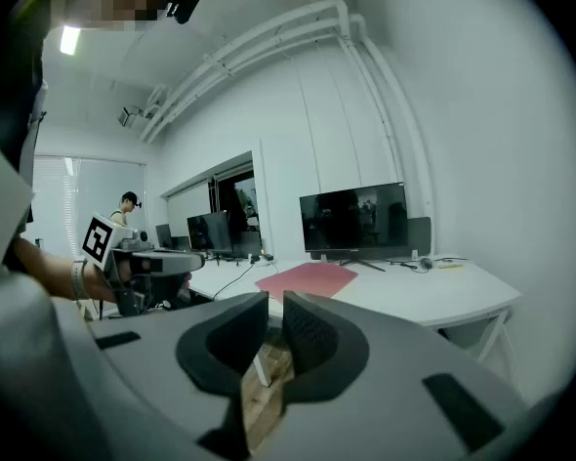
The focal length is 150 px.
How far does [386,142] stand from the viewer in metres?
0.80

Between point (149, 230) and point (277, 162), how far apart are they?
245.2 cm

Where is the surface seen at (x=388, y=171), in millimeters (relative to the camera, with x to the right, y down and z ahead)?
(717, -408, 896)

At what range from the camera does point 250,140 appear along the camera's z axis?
1.26 meters

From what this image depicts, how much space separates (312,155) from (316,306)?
3.906ft

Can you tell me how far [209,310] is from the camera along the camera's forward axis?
0.07 m

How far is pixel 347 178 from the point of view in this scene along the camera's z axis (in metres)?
1.01

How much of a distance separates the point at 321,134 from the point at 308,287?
3.622ft

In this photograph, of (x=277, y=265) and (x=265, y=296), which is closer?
(x=265, y=296)

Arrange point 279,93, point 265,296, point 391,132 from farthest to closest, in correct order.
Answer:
point 279,93, point 391,132, point 265,296

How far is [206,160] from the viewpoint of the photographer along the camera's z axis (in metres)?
1.51

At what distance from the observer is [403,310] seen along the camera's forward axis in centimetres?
41.9

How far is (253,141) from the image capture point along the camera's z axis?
124.6 centimetres

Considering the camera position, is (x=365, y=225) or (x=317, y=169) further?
(x=317, y=169)

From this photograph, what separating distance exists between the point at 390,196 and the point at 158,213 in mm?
3162

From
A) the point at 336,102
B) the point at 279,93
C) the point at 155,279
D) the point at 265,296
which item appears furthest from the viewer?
the point at 279,93

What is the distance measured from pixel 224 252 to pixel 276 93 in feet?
5.27

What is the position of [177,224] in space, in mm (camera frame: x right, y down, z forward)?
(-1878, -87, 2117)

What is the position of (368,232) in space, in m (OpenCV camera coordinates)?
(0.466, 0.018, 0.802)

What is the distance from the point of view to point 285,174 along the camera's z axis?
1.18 metres

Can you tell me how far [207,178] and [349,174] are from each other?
1.72 m

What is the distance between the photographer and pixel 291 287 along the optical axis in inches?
28.37

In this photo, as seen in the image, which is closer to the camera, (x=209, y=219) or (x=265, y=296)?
(x=265, y=296)
